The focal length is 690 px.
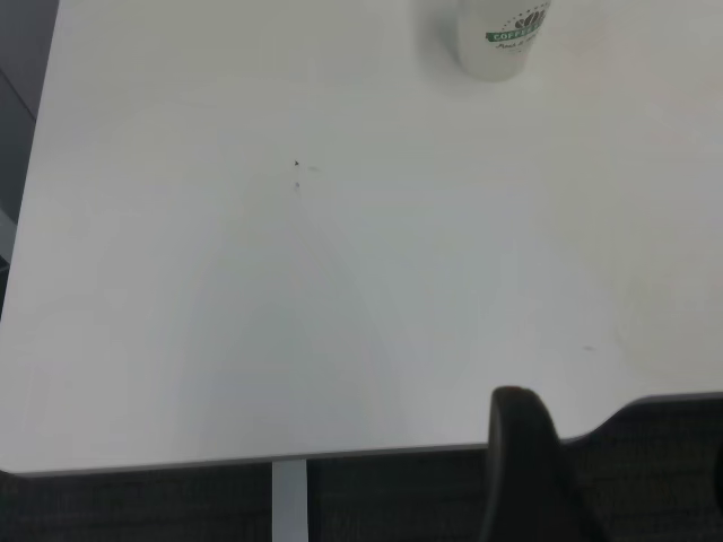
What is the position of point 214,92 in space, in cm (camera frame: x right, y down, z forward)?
(-13.4, -16.2, 60.1)

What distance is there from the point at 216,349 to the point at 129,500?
96.9cm

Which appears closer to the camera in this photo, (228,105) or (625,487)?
(228,105)

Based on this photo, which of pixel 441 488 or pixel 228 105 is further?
pixel 441 488

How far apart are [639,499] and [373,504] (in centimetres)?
49.3

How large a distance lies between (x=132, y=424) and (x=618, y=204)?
394 mm

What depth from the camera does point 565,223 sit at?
0.536m

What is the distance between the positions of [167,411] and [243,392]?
5.3cm

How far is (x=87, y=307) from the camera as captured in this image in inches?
20.37

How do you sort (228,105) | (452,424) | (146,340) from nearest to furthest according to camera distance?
1. (452,424)
2. (146,340)
3. (228,105)

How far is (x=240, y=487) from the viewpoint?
1327 mm

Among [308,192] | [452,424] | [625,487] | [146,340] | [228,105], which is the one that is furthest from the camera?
[625,487]

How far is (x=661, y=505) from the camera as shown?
1287mm

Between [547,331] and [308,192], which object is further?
[308,192]

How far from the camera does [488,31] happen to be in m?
0.549

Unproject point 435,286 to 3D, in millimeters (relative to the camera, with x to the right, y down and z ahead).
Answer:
(50, 5, 516)

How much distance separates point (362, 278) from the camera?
1.708ft

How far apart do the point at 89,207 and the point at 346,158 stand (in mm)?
208

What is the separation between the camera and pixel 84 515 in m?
1.319

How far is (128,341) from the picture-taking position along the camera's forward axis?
1.656ft

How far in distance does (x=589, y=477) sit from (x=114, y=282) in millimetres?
1059

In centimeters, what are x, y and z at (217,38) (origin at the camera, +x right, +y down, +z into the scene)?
(-13.6, -21.7, 62.7)

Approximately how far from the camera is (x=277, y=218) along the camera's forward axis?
21.46 inches
